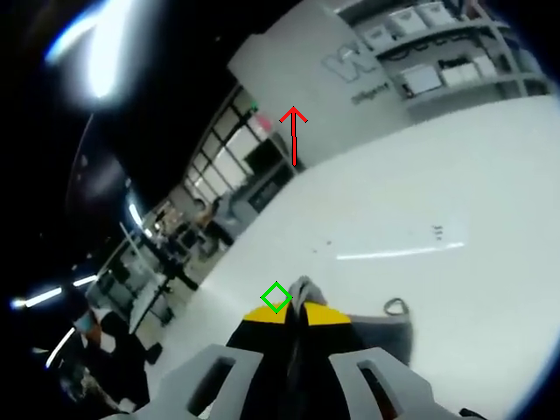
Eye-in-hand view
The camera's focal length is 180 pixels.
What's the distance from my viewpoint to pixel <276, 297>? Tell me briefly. Depth: 31.9 cm.
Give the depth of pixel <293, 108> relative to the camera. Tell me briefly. Roughly 222.5 cm.
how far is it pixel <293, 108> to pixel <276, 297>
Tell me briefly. Around 251.8 cm.
